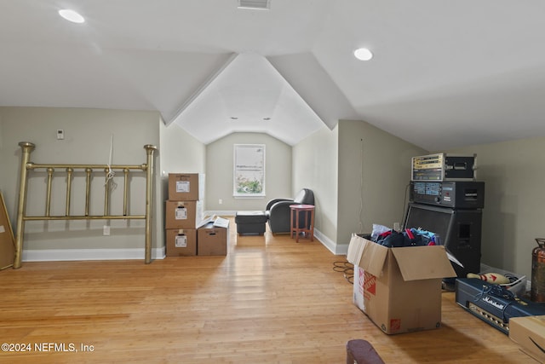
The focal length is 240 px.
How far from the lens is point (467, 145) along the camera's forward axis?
2.99m

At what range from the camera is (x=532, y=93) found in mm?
1768

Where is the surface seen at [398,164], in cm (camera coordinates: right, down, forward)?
(185, -26, 350)

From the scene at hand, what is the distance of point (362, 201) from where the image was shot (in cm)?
345

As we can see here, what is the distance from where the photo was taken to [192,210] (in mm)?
3348

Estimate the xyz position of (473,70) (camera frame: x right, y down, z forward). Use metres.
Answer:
(1.48, -0.82, 1.76)

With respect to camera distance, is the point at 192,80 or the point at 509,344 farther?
the point at 192,80

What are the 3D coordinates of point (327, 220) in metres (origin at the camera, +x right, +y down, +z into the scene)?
(0.88, 0.62, 3.85)

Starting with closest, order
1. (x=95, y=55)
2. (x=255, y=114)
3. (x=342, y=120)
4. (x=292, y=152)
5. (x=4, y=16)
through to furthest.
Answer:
(x=4, y=16), (x=95, y=55), (x=342, y=120), (x=255, y=114), (x=292, y=152)

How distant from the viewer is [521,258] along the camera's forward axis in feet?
7.83

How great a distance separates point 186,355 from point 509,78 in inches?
113

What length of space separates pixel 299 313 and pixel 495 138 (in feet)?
8.94

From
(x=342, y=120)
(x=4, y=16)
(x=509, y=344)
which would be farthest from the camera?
(x=342, y=120)

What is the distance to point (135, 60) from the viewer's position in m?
2.44

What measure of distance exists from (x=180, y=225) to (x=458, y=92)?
11.3ft

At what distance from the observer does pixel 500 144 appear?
2605 mm

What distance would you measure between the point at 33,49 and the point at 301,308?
3.44 m

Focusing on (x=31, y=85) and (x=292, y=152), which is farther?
(x=292, y=152)

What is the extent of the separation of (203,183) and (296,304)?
2.26 metres

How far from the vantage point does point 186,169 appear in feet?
14.9

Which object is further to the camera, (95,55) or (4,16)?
(95,55)

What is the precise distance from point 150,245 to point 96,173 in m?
1.17

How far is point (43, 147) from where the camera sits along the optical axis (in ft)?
10.0
